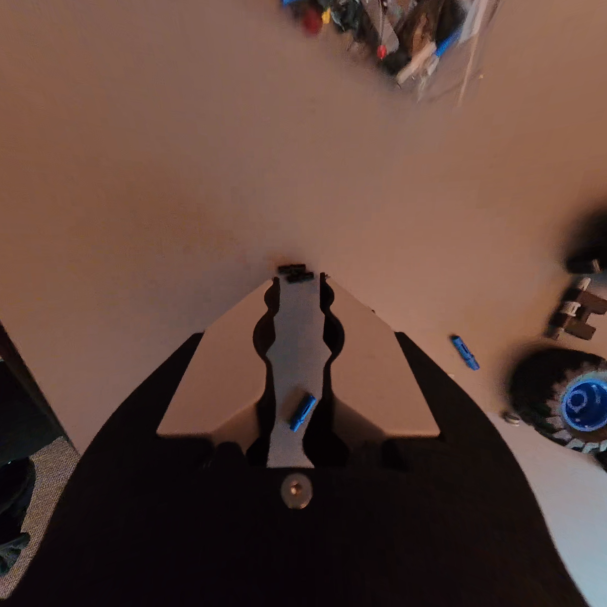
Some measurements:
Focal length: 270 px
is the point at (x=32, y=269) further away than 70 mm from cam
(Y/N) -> Y.
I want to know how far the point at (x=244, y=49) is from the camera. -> 150 mm.
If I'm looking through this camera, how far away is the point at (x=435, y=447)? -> 61 mm.
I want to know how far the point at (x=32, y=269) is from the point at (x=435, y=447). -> 218 mm.
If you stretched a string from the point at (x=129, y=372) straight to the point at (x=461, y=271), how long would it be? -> 213 mm.
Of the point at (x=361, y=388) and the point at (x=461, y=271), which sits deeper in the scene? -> The point at (x=461, y=271).
